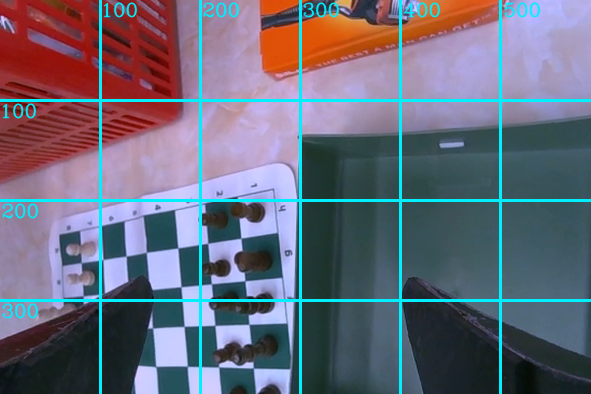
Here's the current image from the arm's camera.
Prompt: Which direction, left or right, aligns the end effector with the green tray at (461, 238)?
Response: I'm going with right.

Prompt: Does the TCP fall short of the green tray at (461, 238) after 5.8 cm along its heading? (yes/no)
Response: Yes.

